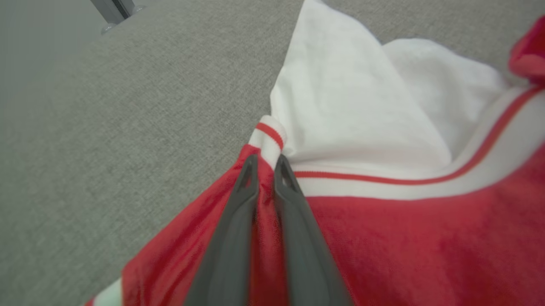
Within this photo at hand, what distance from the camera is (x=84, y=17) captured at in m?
0.337

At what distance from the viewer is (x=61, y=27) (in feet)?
1.060

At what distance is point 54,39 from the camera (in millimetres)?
325
